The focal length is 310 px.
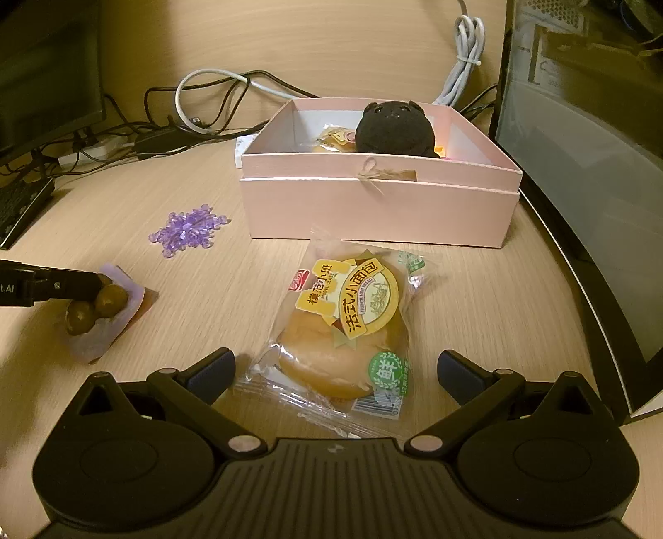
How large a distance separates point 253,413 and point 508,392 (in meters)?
0.110

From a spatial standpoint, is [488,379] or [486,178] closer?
[488,379]

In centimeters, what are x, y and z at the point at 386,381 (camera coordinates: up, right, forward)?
(-4.1, 2.4, 11.6)

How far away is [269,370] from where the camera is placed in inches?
5.59

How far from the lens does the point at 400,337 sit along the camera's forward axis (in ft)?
0.424

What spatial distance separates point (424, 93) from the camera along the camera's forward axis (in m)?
0.368

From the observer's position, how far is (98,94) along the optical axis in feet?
0.906

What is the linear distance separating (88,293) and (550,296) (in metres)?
0.317

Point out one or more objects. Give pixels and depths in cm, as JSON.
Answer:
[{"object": "black plush toy", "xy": [393, 129], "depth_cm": 21.8}, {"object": "pink box", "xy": [373, 199], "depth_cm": 19.8}, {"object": "wrapped bread bun", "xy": [339, 328], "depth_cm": 12.7}]

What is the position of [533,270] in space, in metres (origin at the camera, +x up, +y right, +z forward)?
(0.007, 0.161, 0.200)

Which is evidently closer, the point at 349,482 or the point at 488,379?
the point at 349,482

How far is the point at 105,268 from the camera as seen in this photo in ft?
0.674

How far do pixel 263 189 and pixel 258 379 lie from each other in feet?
0.404

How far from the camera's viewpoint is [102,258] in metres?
0.220

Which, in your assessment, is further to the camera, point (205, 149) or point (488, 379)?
point (205, 149)

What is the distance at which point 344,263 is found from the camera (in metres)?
0.149

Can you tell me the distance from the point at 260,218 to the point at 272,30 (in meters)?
0.336

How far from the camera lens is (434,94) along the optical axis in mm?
366
